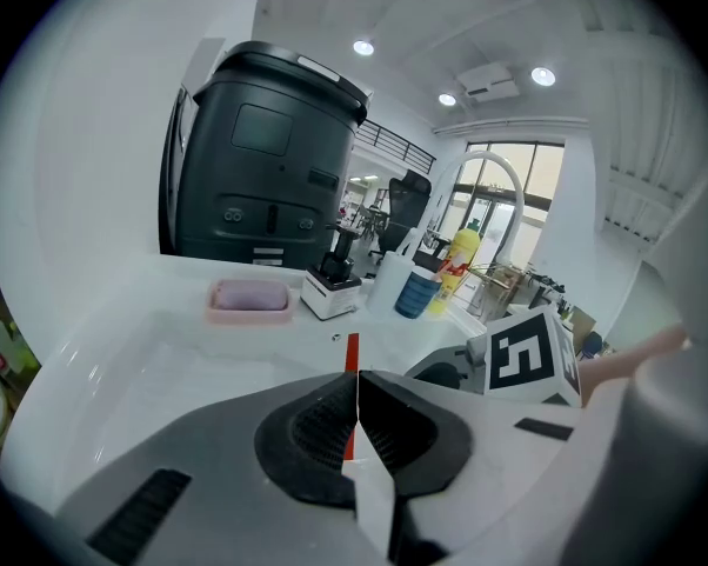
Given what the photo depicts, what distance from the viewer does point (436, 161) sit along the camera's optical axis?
16.795 feet

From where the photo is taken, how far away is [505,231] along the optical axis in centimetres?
371.1

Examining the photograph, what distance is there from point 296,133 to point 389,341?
0.601 metres

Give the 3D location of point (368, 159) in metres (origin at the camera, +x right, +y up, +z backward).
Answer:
(0.427, 3.682, -4.662)

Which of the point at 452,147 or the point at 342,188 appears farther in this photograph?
the point at 452,147

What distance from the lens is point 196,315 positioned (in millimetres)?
181

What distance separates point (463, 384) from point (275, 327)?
0.792ft

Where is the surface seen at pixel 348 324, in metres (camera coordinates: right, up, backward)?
(-0.009, -0.068, -0.289)

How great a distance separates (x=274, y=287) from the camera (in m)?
0.251

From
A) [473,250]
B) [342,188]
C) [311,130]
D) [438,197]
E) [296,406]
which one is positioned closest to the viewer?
[296,406]

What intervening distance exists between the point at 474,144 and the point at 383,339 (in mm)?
7049

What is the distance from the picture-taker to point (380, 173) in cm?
496.2

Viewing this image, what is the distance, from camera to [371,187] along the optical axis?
5.008m

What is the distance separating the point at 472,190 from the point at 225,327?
6.360 metres

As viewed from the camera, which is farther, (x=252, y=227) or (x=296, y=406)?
(x=252, y=227)

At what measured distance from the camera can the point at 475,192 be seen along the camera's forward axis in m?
4.369

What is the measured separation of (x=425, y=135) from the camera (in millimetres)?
4601

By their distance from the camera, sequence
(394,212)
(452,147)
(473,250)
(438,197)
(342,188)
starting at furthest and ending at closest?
1. (452,147)
2. (394,212)
3. (342,188)
4. (473,250)
5. (438,197)

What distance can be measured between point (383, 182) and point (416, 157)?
1.513 metres

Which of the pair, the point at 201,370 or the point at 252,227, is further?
the point at 252,227

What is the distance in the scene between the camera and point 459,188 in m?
4.812

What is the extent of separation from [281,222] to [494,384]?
0.597m

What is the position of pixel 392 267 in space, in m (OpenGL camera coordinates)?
(0.065, 0.026, -0.299)
